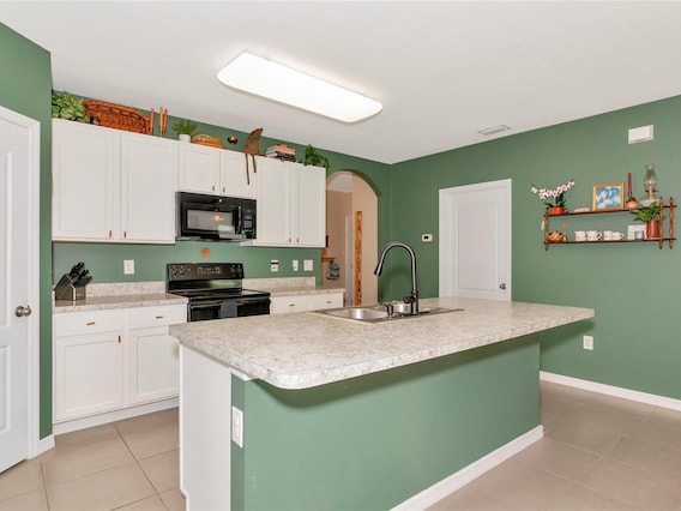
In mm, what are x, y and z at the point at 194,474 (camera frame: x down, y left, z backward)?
(968, 645, -1774)

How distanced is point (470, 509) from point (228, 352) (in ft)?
4.80

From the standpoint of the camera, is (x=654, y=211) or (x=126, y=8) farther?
(x=654, y=211)

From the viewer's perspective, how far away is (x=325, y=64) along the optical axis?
105 inches

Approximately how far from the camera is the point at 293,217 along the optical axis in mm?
4255

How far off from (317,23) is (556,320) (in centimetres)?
208

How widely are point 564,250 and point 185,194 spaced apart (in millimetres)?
3550

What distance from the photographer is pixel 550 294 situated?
3.93 metres

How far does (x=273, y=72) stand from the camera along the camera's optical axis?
2559 mm

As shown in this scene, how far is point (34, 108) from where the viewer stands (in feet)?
8.24

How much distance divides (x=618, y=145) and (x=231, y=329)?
3626mm

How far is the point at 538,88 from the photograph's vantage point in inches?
120

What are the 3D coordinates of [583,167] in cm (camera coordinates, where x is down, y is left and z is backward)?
(-82, -227, -371)

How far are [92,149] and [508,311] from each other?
10.3 ft

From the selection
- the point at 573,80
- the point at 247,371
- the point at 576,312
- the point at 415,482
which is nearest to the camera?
the point at 247,371

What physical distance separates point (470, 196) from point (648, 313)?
209cm

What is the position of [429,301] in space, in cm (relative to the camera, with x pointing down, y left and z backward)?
(33, -63, -283)

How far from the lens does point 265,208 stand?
405 cm

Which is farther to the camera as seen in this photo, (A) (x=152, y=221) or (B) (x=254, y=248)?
(B) (x=254, y=248)

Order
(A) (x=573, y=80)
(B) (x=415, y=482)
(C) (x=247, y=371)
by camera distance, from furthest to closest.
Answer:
(A) (x=573, y=80)
(B) (x=415, y=482)
(C) (x=247, y=371)

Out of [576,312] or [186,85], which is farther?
[186,85]

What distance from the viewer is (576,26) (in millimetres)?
2240

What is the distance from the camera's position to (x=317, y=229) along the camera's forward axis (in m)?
4.46
